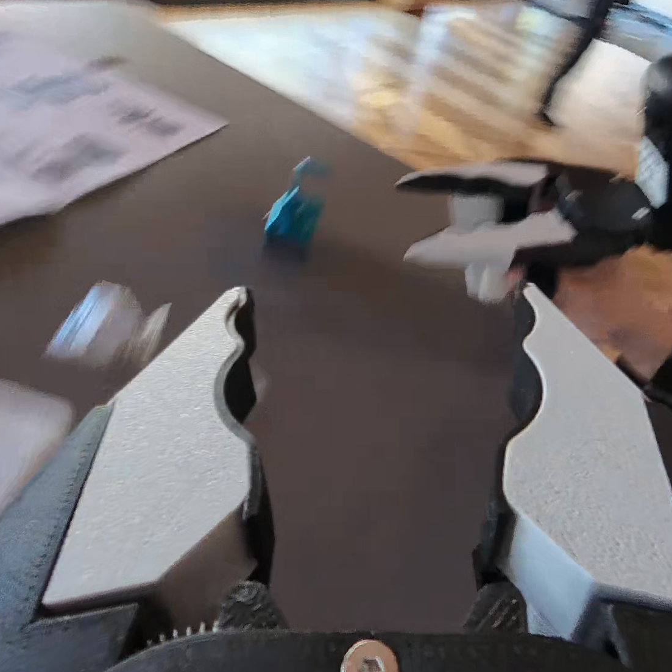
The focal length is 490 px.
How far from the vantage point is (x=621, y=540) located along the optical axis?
0.206ft

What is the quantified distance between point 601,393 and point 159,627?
3.15 inches

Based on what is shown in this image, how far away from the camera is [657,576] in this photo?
0.192 ft

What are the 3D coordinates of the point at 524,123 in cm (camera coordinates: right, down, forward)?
(166.9, -185.3, 410.6)

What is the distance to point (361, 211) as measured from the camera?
18.93 inches

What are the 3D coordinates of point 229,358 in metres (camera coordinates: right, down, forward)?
(-0.021, 0.005, 0.105)

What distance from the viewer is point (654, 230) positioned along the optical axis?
29.8 cm

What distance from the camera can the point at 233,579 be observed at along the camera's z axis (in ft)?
0.244

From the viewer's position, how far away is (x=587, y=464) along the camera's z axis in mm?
74

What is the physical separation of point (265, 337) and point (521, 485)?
279mm

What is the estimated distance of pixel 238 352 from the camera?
0.106 m

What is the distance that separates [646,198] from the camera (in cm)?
30.0

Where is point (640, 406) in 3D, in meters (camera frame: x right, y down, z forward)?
(0.056, 0.013, 0.084)

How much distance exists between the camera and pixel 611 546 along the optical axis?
0.204ft
